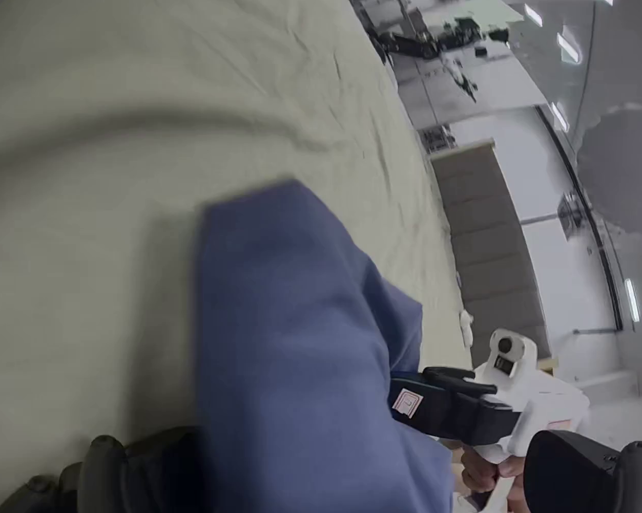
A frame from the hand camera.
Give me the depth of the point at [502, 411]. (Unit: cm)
roughly 16.4 cm
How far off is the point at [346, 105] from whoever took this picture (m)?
roughly 0.326 m
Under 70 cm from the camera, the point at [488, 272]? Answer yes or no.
no
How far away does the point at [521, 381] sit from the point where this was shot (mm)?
roughly 171 mm
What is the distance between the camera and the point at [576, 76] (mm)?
roughly 5051 mm
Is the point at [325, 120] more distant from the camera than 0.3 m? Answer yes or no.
no
